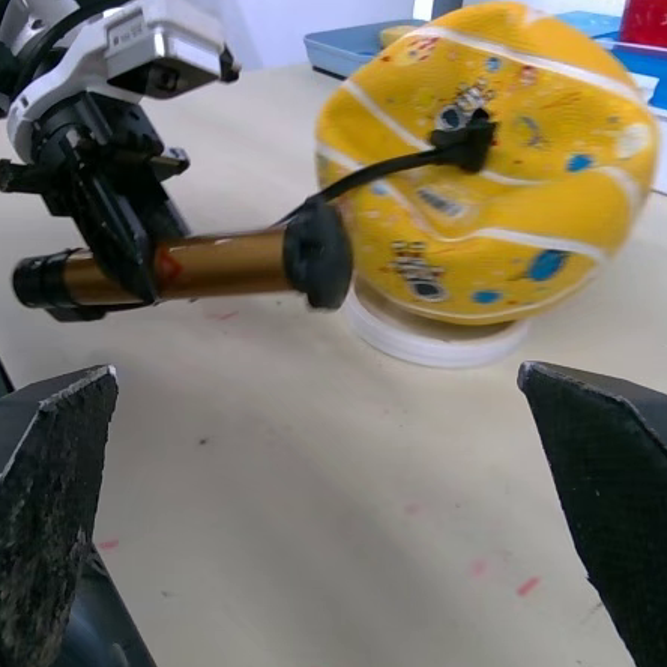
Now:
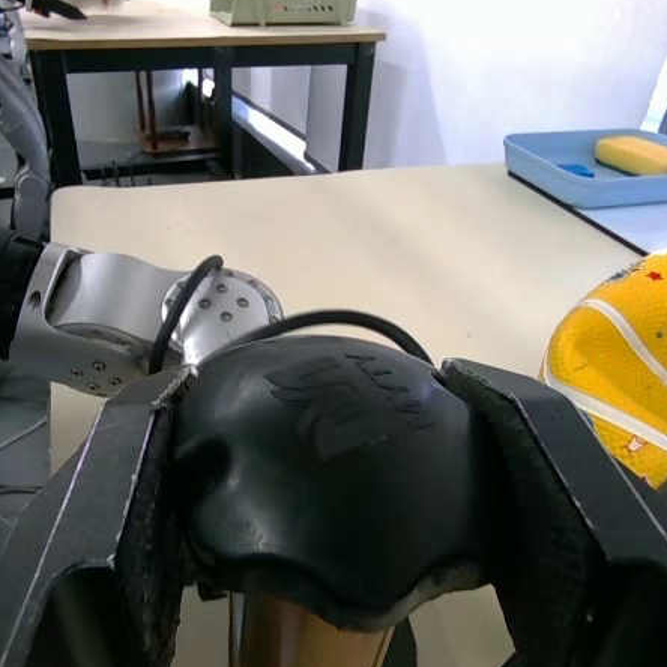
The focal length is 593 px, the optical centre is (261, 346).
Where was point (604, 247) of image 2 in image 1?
hidden
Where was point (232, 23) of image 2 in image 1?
out of view
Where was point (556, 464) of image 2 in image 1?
on the gripper
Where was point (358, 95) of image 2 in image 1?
hidden
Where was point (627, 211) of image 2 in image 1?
hidden
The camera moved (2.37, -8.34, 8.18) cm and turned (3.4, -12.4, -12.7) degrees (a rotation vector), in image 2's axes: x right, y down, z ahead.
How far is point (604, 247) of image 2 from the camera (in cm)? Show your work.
Match in image 1: hidden, so can't triangulate
Depth by eye ≈ 55.7 cm
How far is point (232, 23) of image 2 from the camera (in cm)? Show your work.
Match in image 1: out of view, so can't triangulate
Depth by eye ≈ 129.4 cm
